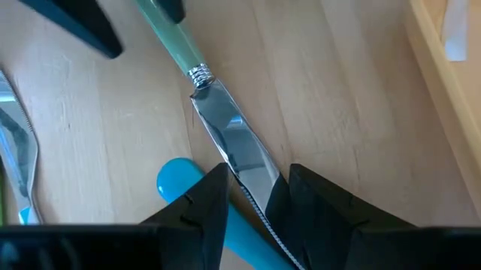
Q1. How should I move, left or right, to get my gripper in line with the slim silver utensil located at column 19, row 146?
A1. Left for the slim silver utensil located at column 19, row 146.

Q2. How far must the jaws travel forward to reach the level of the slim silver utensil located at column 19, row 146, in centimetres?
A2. About 3.1cm along the axis.

